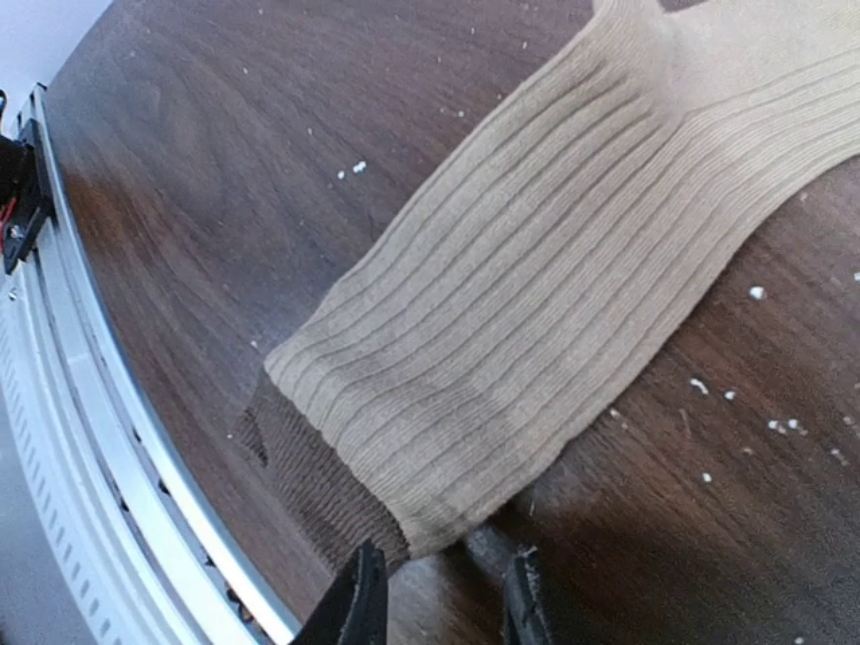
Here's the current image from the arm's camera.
From the viewpoint of someone standing in front of the camera but facing away from the lens, on which side, right or left, does the cuff at (328, 488) sit relative to the metal rail at (81, 405)?
right

If I nudge the metal rail at (81, 405) closer to the cuff at (328, 488), which way does it travel in the photo, left or right?
right

